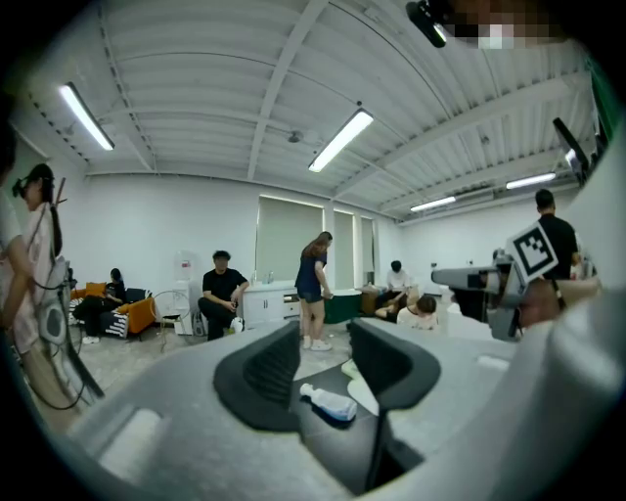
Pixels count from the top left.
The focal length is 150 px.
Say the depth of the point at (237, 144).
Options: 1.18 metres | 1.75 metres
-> 1.75 metres
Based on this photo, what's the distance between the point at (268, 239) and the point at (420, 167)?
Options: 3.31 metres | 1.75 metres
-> 3.31 metres
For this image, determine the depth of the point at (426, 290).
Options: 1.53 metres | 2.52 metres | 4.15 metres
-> 4.15 metres
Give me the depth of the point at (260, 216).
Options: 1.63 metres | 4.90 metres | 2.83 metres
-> 2.83 metres
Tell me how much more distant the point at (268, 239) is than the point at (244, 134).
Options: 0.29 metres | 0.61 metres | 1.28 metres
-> 1.28 metres
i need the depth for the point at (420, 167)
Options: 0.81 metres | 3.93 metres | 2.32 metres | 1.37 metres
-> 2.32 metres
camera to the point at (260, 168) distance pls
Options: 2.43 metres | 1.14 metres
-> 2.43 metres
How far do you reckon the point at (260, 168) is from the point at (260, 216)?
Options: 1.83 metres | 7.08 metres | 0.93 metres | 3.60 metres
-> 0.93 metres
